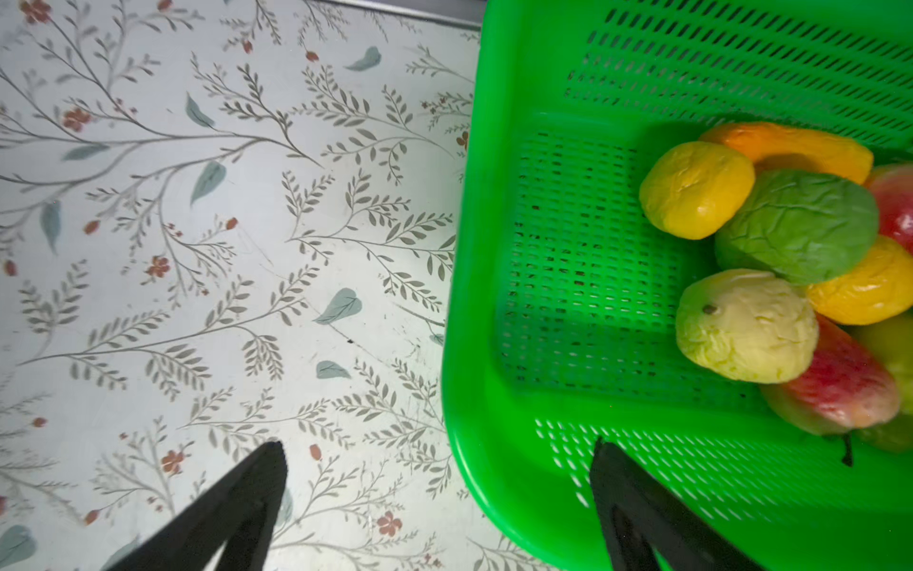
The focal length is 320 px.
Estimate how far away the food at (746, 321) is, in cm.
16.9
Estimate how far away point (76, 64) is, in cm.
21.2
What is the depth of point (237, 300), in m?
0.209
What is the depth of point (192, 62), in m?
0.220
